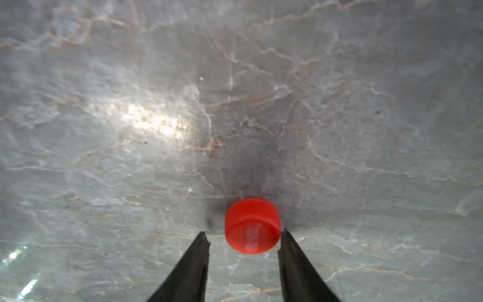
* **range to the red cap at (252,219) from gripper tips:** 2.6 cm
